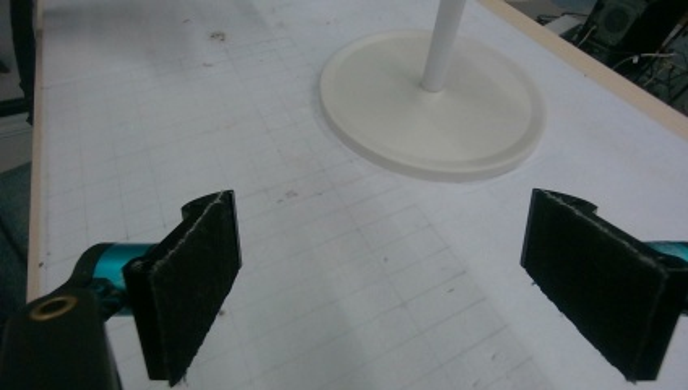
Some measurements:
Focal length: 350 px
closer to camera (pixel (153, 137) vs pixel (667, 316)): pixel (667, 316)
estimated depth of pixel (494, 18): 17.3 in
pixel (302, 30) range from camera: 15.9 in
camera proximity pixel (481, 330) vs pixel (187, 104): pixel (481, 330)
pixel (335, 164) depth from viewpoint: 11.0 in
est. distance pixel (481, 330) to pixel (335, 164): 6.0 in
